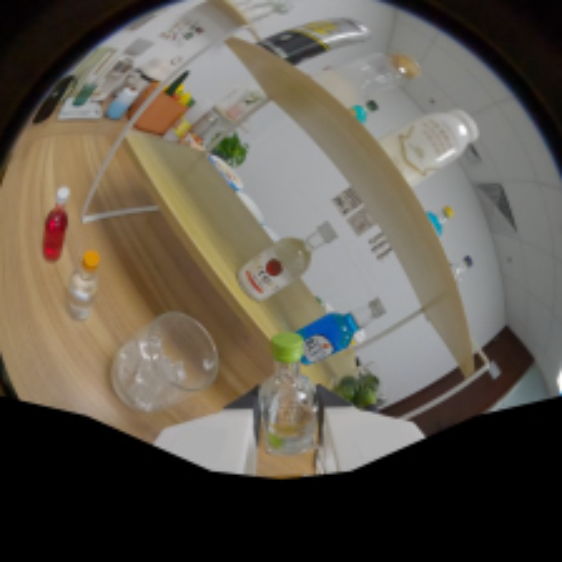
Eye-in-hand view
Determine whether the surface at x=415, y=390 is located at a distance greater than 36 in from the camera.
yes
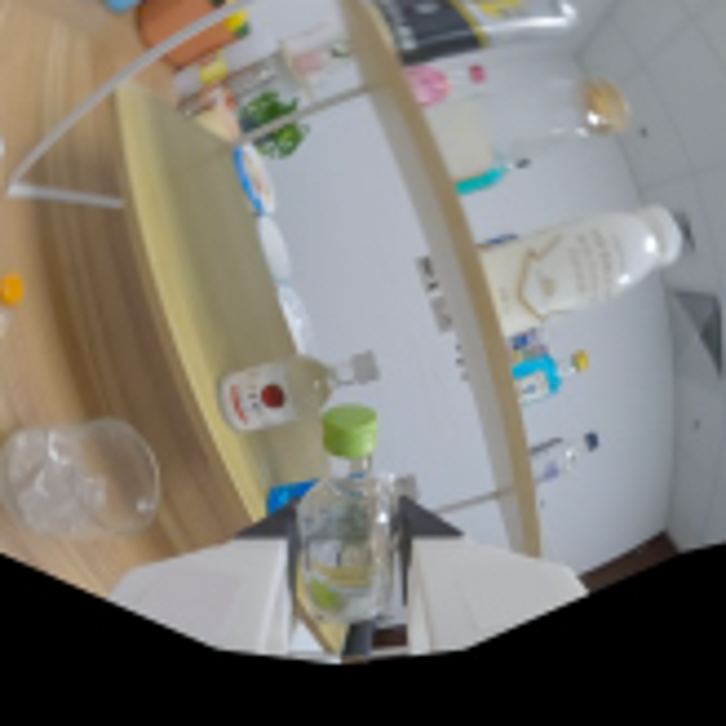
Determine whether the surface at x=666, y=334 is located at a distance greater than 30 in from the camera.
yes
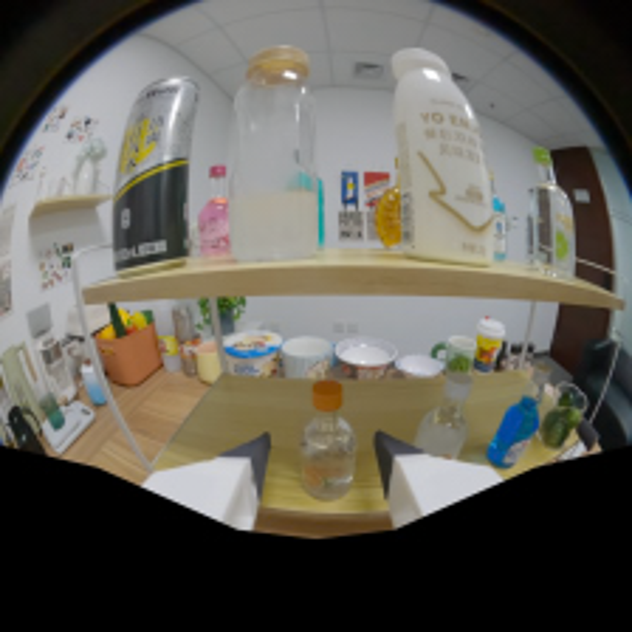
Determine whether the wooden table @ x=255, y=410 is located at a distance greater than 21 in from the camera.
no
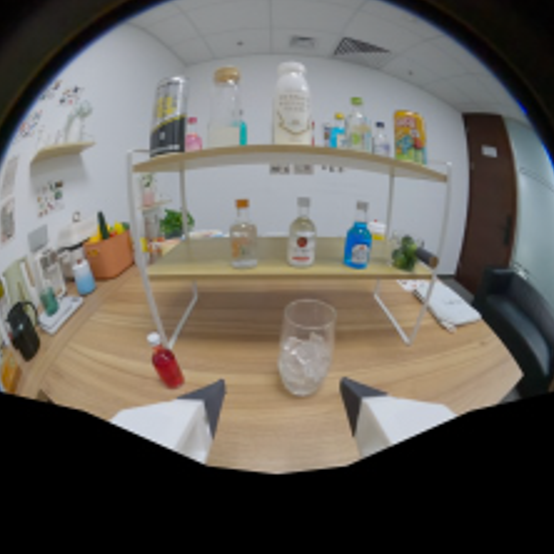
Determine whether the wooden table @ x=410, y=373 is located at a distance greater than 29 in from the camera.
no
